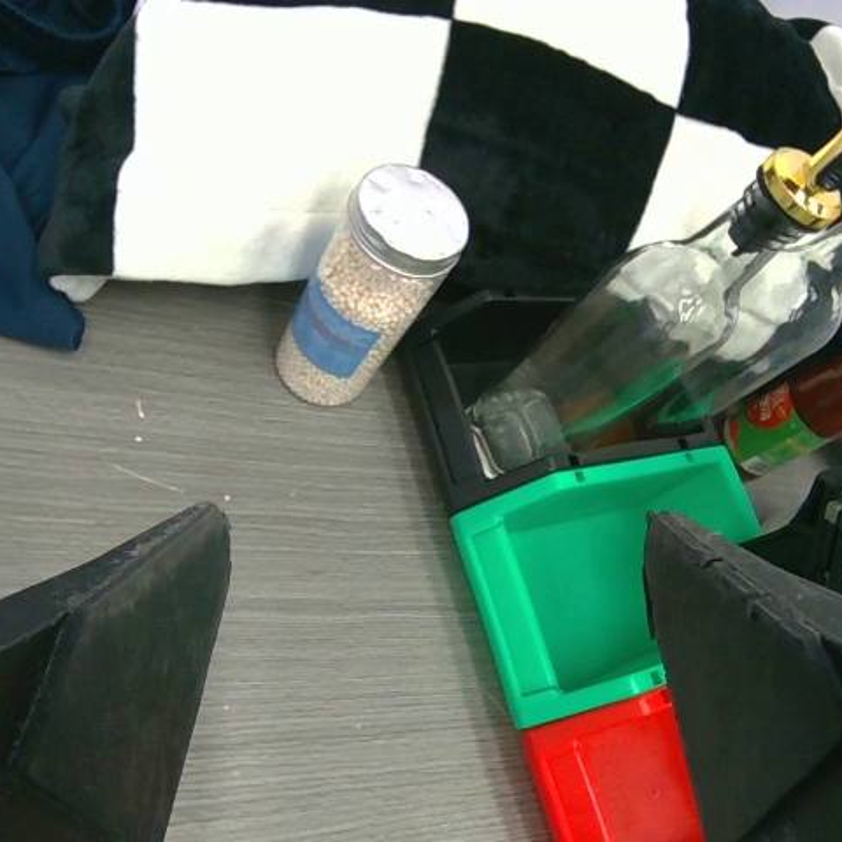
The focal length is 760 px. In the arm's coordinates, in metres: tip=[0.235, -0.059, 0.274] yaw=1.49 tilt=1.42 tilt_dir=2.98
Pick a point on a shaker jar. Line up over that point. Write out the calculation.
Shaker jar: at (399, 241)
Spot straight below the gripper: (196, 719)
Gap right in the picture: about 0.033 m
Gap up in the picture: about 0.184 m
Picture right, in the arm's axes = (cos(yaw), sin(yaw)) = (cos(1.49), sin(1.49)) = (0.081, 0.997)
Picture up, in the arm's axes = (-sin(yaw), cos(yaw)) = (-0.997, 0.081)
Move = gap right * picture right + gap up * picture up = 0.033 * (0.081, 0.997) + 0.184 * (-0.997, 0.081) = (-0.181, 0.048) m
New position = tip + move = (0.235, -0.059) + (-0.181, 0.048) = (0.054, -0.011) m
Distance to move = sqrt((-0.181)^2 + 0.048^2) = 0.187 m
Lined up to begin with (within 0.02 m)? 0.187 >= 0.02, so no
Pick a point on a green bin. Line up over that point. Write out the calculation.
Green bin: at (553, 535)
Spot straight below the gripper: (196, 719)
Gap right in the picture: about 0.205 m
Gap up in the picture: about 0.126 m
Picture right, in the arm's axes = (cos(yaw), sin(yaw)) = (cos(1.49), sin(1.49)) = (0.081, 0.997)
Picture up, in the arm's axes = (-sin(yaw), cos(yaw)) = (-0.997, 0.081)
Move = gap right * picture right + gap up * picture up = 0.205 * (0.081, 0.997) + 0.126 * (-0.997, 0.081) = (-0.109, 0.215) m
New position = tip + move = (0.235, -0.059) + (-0.109, 0.215) = (0.126, 0.156) m
Distance to move = sqrt((-0.109)^2 + 0.215^2) = 0.241 m
Lined up to begin with (within 0.02 m)? 0.241 >= 0.02, so no
